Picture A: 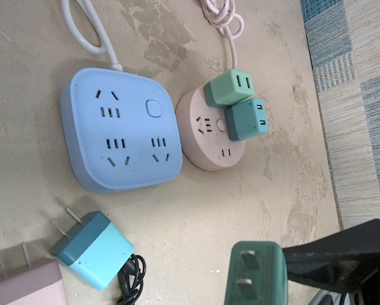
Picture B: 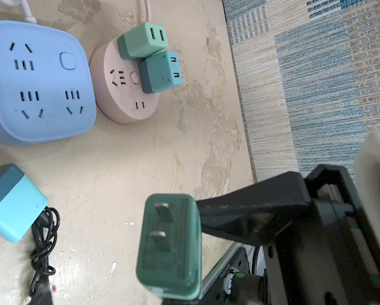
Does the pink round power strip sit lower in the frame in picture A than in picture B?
yes
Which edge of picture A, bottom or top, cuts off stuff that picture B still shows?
bottom
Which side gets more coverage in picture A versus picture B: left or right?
left
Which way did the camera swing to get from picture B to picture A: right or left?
left
